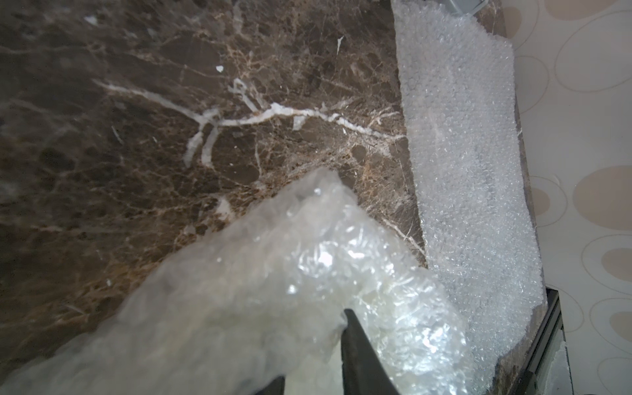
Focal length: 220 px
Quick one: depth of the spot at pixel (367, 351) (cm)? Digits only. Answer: 7
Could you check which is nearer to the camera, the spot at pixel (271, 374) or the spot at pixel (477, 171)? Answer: spot at pixel (271, 374)
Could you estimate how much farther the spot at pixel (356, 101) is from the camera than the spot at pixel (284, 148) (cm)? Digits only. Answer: 4
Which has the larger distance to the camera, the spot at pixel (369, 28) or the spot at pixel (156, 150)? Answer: spot at pixel (369, 28)
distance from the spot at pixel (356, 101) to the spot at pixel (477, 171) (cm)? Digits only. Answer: 21
